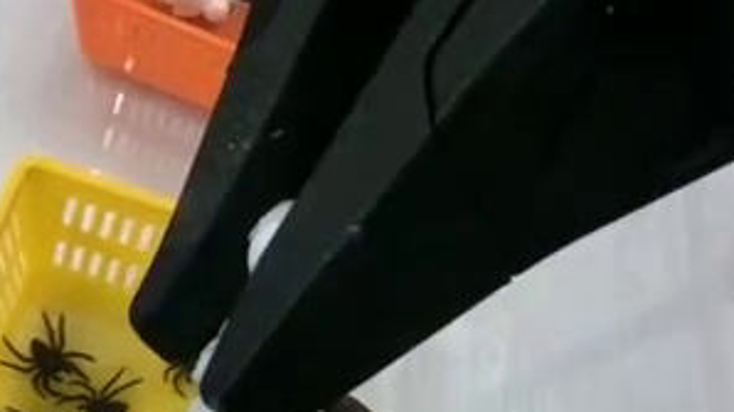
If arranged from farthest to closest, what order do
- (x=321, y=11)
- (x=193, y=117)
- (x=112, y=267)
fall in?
(x=193, y=117)
(x=112, y=267)
(x=321, y=11)

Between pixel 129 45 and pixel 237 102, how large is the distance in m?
0.254

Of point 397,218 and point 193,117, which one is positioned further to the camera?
point 193,117

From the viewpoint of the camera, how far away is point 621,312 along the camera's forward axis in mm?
412

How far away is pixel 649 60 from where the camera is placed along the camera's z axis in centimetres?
10.0

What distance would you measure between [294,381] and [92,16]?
27.8 cm

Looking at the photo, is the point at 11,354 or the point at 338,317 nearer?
the point at 338,317

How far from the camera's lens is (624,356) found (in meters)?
0.398

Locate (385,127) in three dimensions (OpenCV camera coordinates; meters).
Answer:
(0.002, -0.008, 0.085)

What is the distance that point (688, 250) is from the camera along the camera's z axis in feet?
1.488

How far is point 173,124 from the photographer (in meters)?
0.361

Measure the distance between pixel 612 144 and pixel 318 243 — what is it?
39 mm

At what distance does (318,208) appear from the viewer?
0.086 metres

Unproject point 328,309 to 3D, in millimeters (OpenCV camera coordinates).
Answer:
(-4, 11, 85)

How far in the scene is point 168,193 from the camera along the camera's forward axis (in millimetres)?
342

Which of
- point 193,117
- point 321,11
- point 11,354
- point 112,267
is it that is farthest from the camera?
point 193,117

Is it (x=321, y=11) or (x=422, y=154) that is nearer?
(x=422, y=154)

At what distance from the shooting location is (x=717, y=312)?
17.28 inches

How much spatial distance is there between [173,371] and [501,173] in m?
0.233

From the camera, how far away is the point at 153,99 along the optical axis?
1.192ft

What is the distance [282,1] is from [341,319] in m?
0.046

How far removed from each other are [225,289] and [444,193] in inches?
1.20

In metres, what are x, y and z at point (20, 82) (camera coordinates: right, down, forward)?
(-0.153, -0.055, 0.340)
